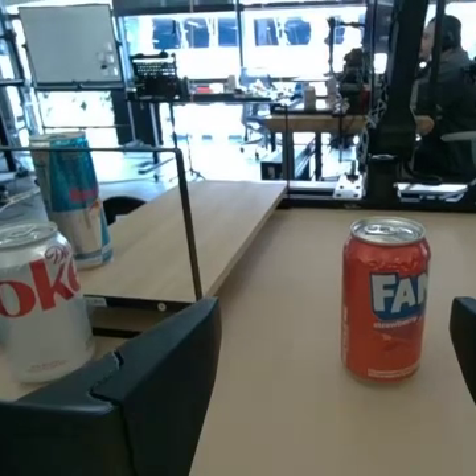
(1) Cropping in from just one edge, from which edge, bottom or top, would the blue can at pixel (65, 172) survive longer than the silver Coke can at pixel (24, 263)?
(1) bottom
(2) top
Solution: (1) bottom
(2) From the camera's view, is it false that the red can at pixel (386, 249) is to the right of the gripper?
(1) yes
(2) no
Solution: (2) no
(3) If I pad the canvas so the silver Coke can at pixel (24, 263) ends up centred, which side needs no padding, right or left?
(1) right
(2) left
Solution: (1) right
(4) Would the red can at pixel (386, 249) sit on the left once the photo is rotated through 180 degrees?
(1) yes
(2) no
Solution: (1) yes
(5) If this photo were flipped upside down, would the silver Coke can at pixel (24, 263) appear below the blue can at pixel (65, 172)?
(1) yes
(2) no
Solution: (2) no
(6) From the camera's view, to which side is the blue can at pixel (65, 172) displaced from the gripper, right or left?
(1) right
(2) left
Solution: (2) left
